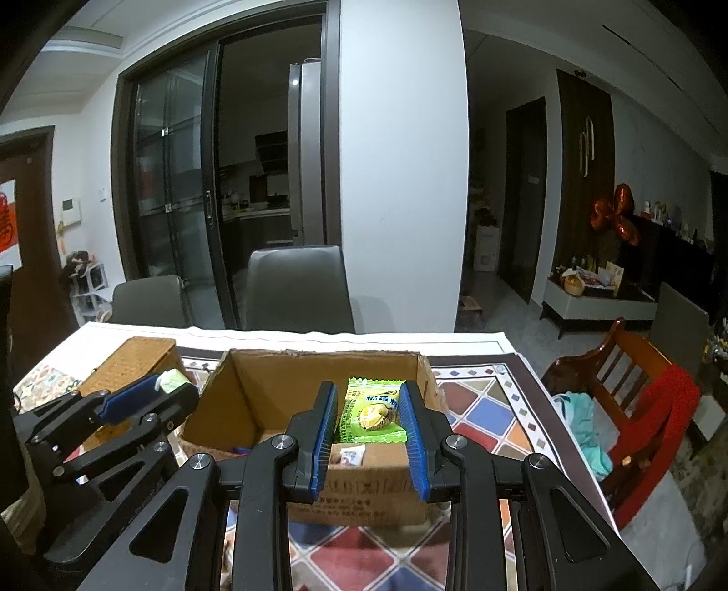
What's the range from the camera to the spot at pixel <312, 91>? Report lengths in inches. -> Roughly 43.7 inches.
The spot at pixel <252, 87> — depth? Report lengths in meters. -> About 2.354 meters.
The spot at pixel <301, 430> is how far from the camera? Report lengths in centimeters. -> Roughly 8.7 centimeters from the viewpoint.
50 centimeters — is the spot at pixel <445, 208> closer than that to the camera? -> no
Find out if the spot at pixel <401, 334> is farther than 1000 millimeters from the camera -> no
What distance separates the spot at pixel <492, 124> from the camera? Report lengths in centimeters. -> About 279.5 centimeters.
